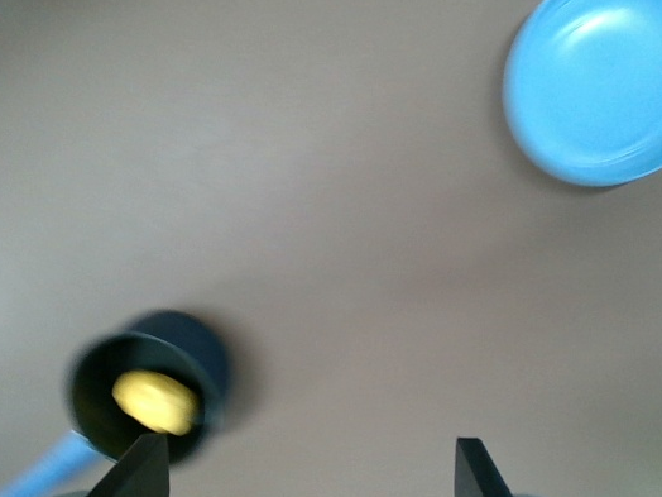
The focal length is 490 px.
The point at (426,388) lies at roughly 575 mm from the camera.
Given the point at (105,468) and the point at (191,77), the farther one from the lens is the point at (105,468).
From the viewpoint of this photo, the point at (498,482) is 116 mm away.
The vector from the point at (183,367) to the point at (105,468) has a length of 201 mm.
